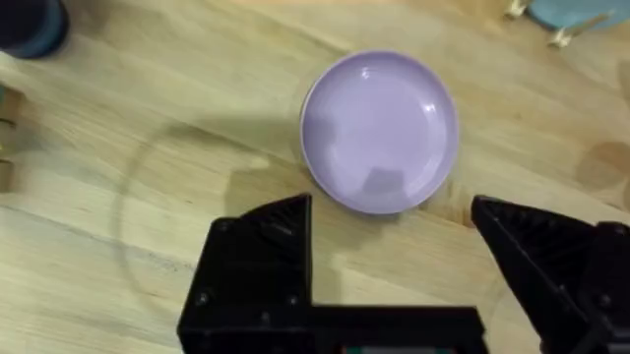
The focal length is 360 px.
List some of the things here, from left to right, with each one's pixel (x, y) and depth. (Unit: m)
dark blue cup: [29, 29], 0.318 m
purple plate: [379, 132], 0.407 m

